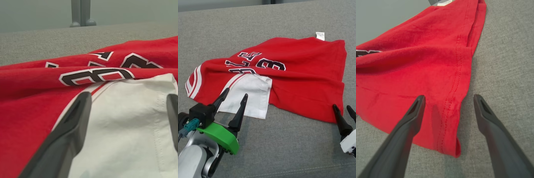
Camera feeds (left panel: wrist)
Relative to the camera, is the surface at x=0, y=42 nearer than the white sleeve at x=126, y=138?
No
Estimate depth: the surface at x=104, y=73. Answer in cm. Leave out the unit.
17.0
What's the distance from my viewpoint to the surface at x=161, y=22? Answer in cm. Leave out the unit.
40.0
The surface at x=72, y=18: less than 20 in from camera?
No
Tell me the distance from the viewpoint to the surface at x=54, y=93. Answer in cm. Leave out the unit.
17.0
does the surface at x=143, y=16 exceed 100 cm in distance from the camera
No
